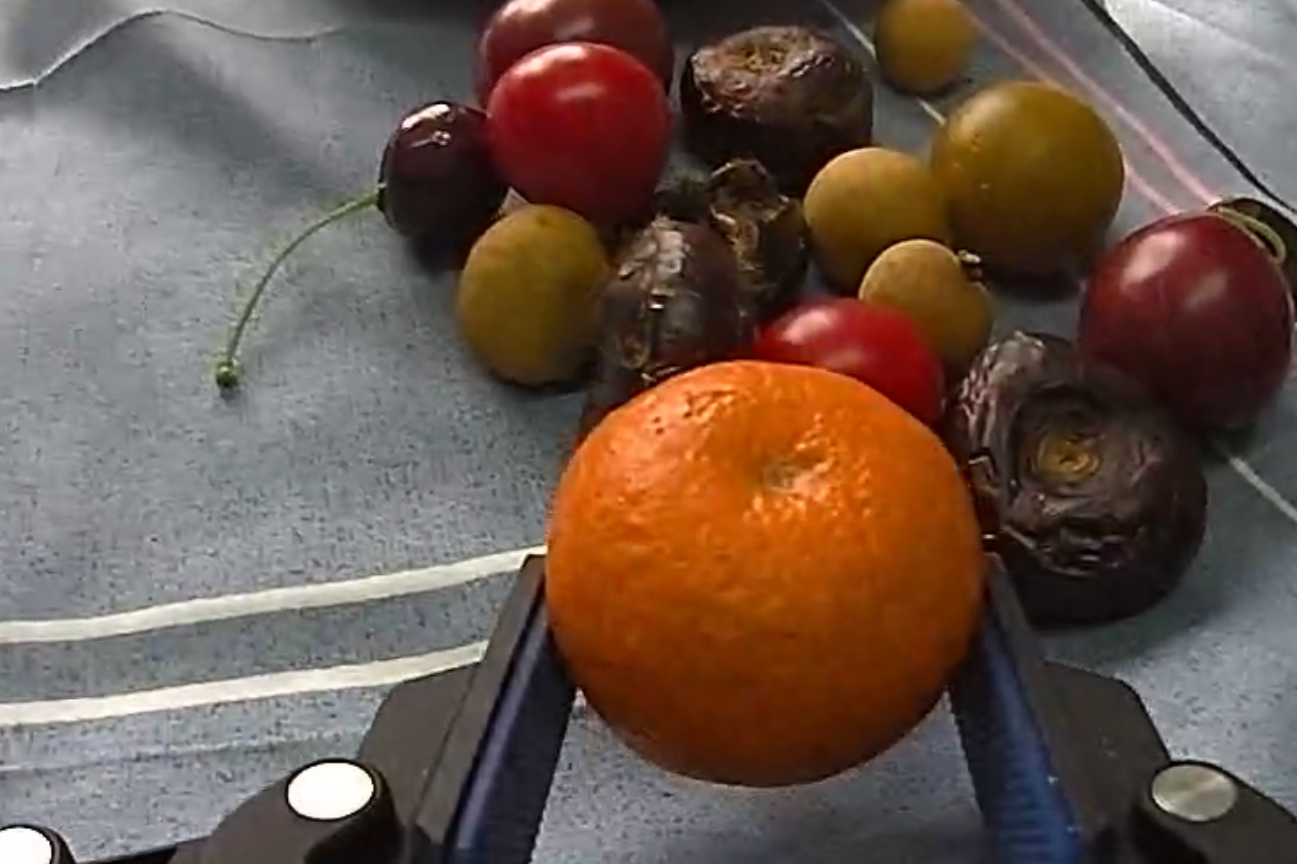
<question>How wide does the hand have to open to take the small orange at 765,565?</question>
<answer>around 4.3 cm</answer>
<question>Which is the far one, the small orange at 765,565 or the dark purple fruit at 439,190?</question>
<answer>the dark purple fruit</answer>
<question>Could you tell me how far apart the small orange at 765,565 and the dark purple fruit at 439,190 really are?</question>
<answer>around 12.0 cm</answer>
